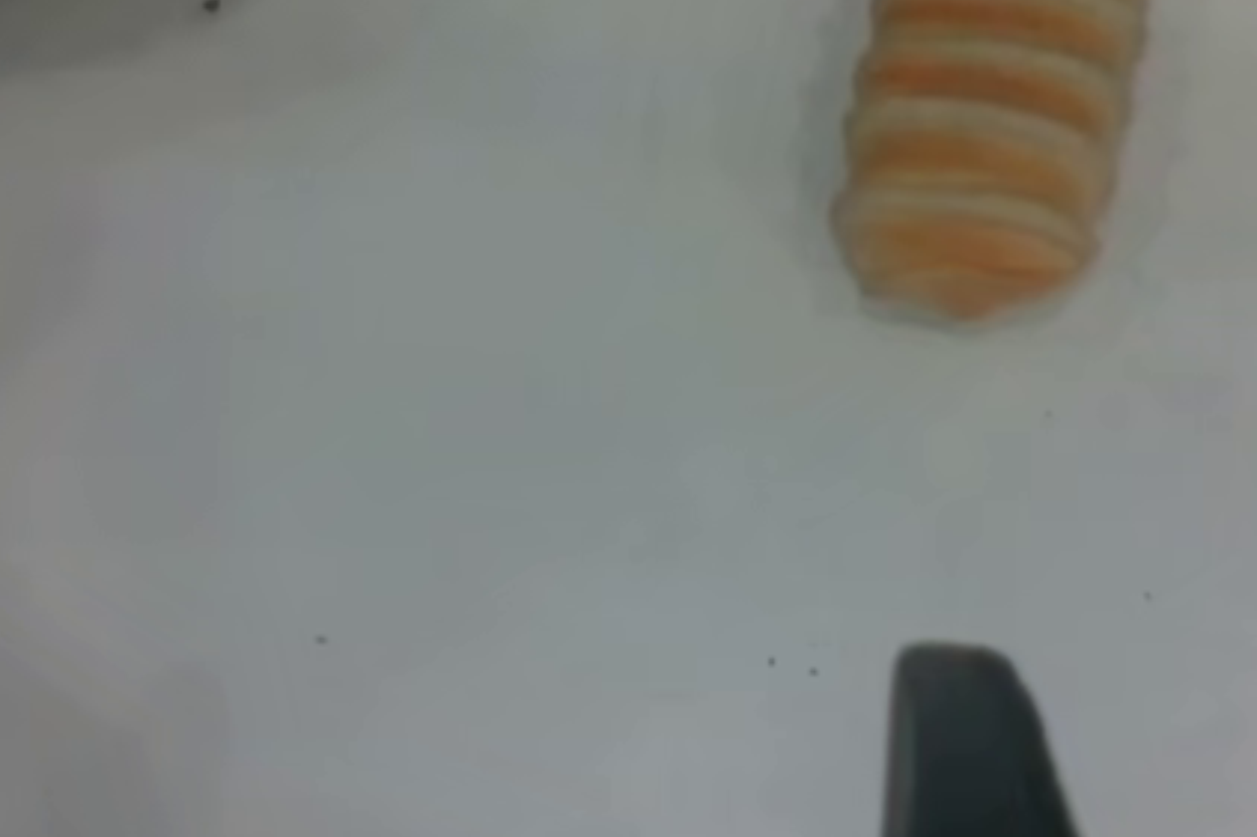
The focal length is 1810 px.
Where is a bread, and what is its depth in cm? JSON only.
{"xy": [1008, 10], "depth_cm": 41.3}
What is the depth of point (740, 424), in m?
0.432
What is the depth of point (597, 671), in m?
0.418
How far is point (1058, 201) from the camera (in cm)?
40.0
